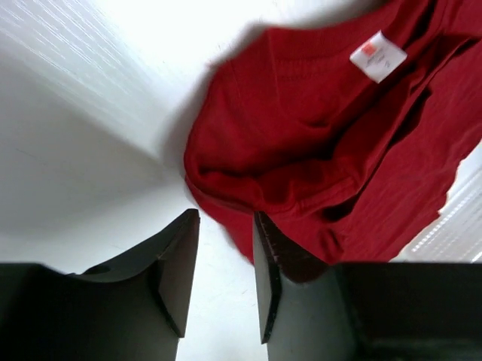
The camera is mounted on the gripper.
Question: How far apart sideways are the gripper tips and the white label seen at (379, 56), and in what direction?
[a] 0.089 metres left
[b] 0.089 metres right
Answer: [b]

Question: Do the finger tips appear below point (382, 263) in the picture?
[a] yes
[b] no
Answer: [b]

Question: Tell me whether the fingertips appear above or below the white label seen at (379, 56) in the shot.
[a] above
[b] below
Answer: [b]

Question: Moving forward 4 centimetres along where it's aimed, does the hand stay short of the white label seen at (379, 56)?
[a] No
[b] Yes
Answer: [b]

